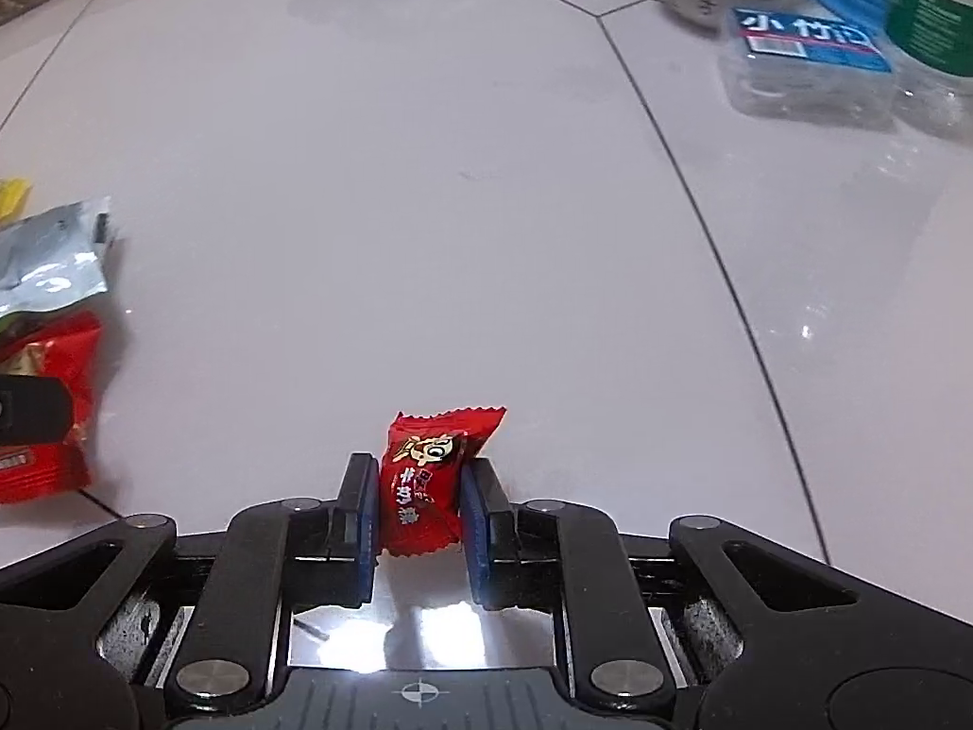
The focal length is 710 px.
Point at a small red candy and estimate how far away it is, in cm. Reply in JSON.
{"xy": [424, 484], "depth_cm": 13.8}
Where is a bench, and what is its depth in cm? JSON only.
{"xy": [420, 179], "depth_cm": 29.0}
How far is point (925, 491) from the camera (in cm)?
17.3
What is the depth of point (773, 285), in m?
0.233
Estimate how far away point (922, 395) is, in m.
0.195
